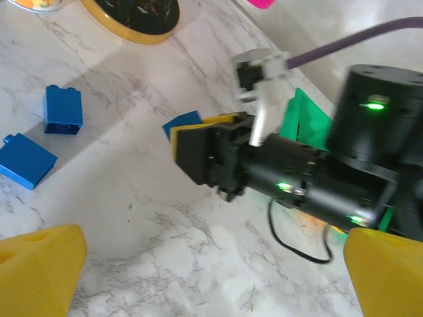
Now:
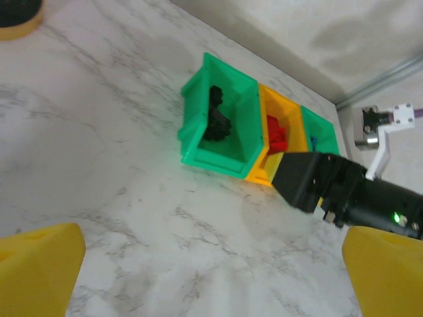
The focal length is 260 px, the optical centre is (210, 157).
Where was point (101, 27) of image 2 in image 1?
[212, 46]
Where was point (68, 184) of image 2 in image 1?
[170, 176]
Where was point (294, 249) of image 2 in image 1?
[335, 289]
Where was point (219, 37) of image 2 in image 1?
[299, 74]
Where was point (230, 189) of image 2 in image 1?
[290, 216]
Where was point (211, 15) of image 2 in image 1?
[295, 53]
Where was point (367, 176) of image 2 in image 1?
moved
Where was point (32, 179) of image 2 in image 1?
[146, 164]
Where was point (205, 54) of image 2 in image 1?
[298, 89]
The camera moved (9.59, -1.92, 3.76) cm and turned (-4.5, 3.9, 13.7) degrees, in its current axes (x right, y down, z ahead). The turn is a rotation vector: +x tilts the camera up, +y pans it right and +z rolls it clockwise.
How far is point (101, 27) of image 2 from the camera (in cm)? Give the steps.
Match in image 1: (212, 46)
Lens distortion: small
With the camera's turn undone = (212, 46) rotated by (4.5, -3.9, -13.7) degrees = (164, 25)
Shift in x = 164 - 101 = 63 px
Pixels from centre = 164 - 210 = -46 px
Depth = (focal length * move right - pixels from centre * move ahead) / shift = (260 * 9.59 - (-46) * 3.76) / 63 = (2493.4 - (-172.96)) / 63 = 2666.36 / 63 = 42.3 cm
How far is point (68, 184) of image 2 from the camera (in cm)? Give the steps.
Match in image 1: (170, 176)
Lens distortion: small
With the camera's turn undone = (170, 176) rotated by (4.5, -3.9, -13.7) degrees = (155, 167)
Shift in x = 155 - 68 = 87 px
Pixels from centre = 155 - 210 = -55 px
Depth = (focal length * move right - pixels from centre * move ahead) / shift = (260 * 9.59 - (-55) * 3.76) / 87 = (2493.4 - (-206.8)) / 87 = 2700.2 / 87 = 31.0 cm
